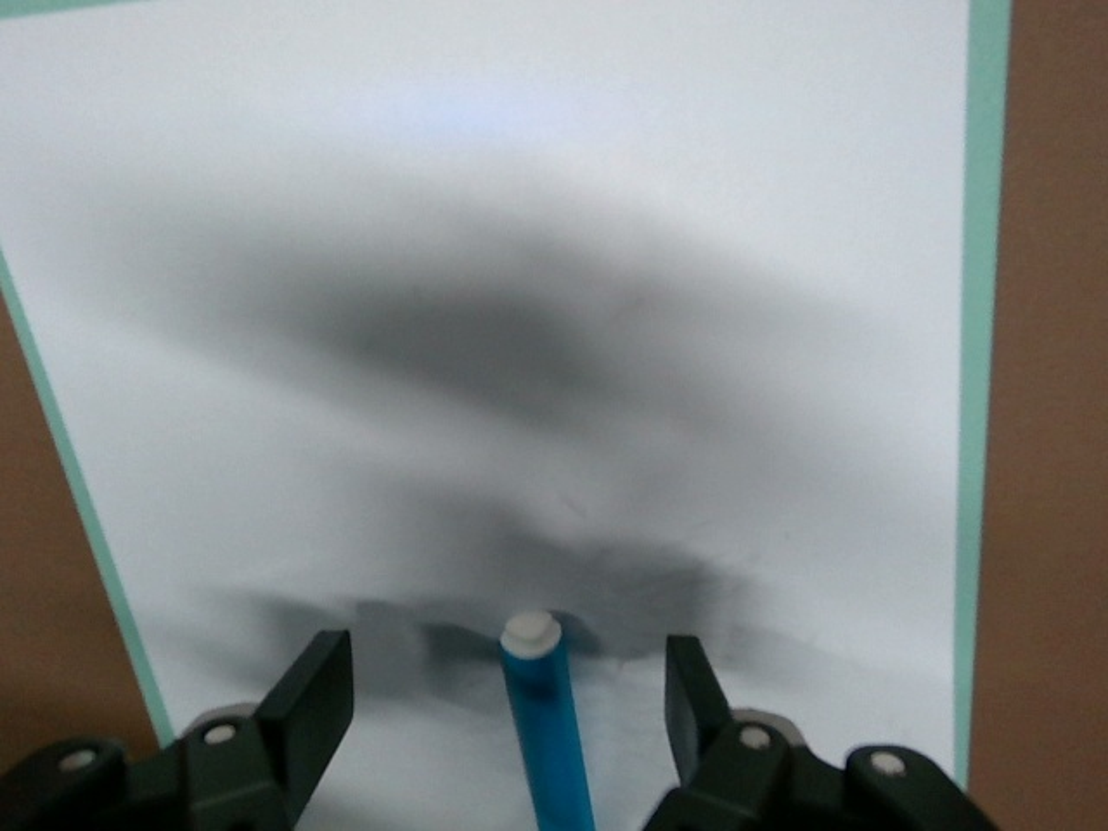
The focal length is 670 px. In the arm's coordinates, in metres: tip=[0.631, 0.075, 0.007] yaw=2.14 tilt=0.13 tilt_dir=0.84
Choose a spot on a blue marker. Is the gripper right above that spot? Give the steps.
Blue marker: pixel (546, 727)
Where the gripper would land: (514, 662)
Error right in the picture ≈ 0.008 m
Error up in the picture ≈ -0.018 m
Picture right, in the arm's axes = (cos(yaw), sin(yaw)) = (cos(2.14), sin(2.14)) = (-0.539, 0.842)
Picture up, in the arm's axes = (-sin(yaw), cos(yaw)) = (-0.842, -0.539)
Move = error right × picture right + error up × picture up = 0.008 × (-0.539, 0.842) + (-0.018) × (-0.842, -0.539) = (0.011, 0.016) m
Goal = tip + move = (0.631, 0.075) + (0.011, 0.016) = (0.642, 0.091) m
Length of the move = √(0.011² + 0.016²) = 0.019 m
Lined up (within 0.02 m)? 0.019 < 0.02, so yes
